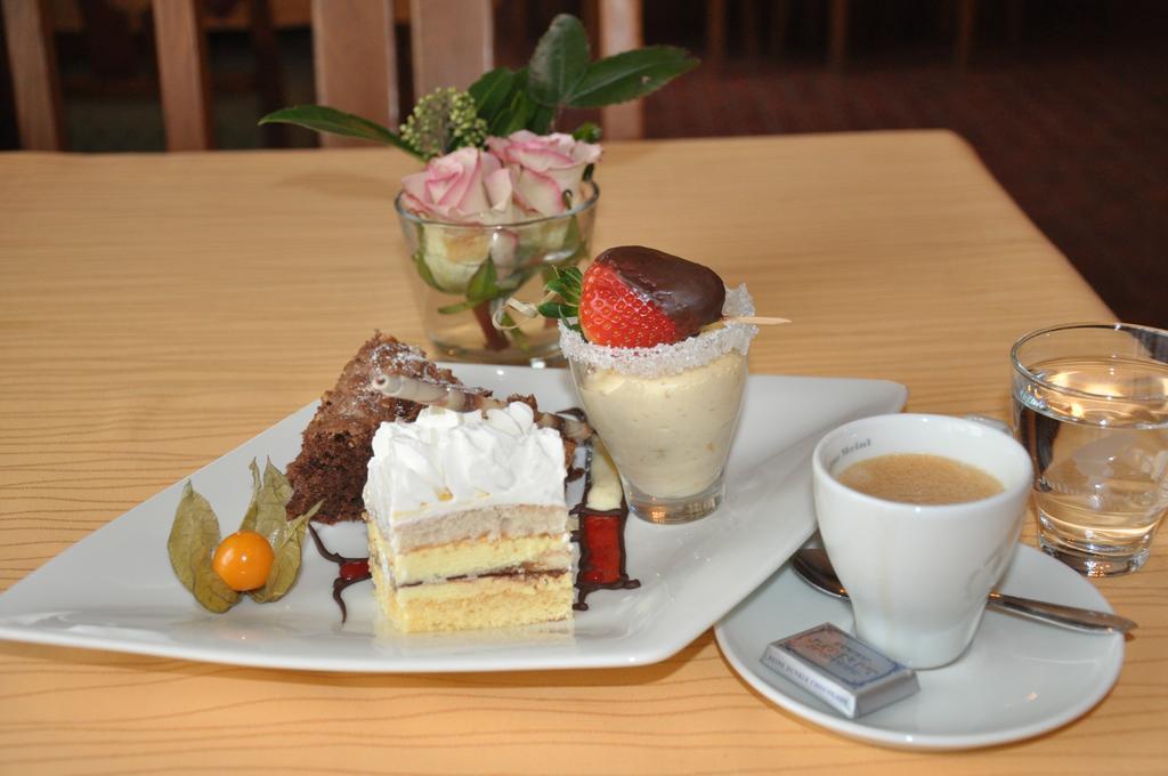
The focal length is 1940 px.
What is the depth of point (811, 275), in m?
1.018
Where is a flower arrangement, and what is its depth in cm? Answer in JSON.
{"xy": [502, 176], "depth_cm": 85.5}
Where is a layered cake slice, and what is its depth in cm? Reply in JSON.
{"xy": [470, 522], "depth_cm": 70.4}
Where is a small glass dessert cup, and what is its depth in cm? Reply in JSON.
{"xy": [667, 411], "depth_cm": 75.1}
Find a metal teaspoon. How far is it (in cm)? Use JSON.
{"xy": [1018, 605], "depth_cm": 68.3}
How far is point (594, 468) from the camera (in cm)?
82.8
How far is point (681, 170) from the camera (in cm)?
118.1
